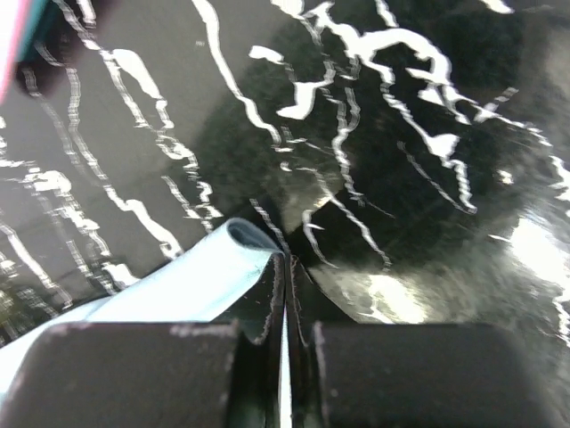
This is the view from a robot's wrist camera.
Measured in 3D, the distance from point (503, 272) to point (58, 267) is 27 cm.
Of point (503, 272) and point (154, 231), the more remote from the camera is point (154, 231).
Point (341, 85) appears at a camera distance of 12 cm.
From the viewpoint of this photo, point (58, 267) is 25 cm away.
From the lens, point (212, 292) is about 18 cm away.
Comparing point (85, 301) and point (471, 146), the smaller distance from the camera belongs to point (471, 146).
